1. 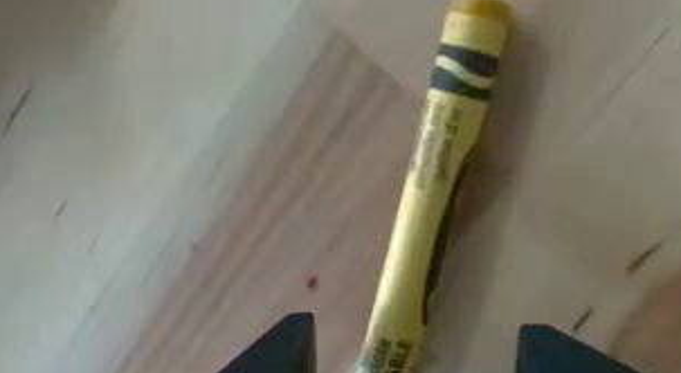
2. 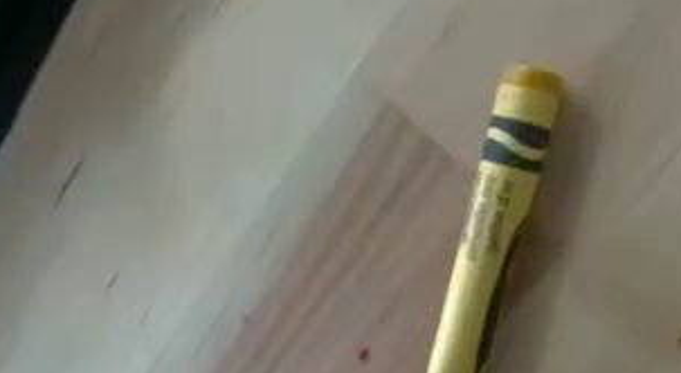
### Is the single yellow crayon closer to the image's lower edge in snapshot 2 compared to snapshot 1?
yes

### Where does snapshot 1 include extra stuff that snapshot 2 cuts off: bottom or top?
bottom

